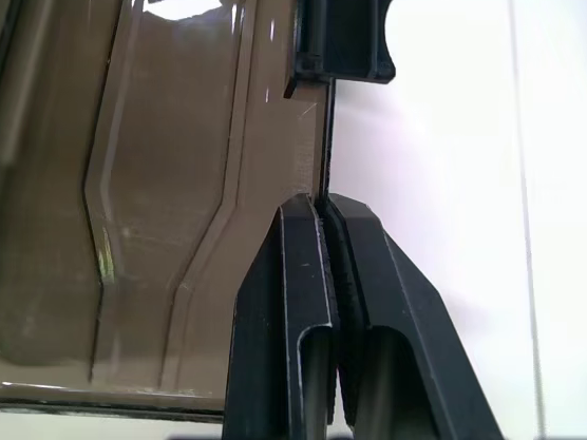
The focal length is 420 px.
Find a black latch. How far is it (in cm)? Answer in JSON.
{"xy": [341, 12], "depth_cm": 11.0}
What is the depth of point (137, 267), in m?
0.113
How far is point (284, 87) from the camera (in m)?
0.128
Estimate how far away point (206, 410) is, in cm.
10.8
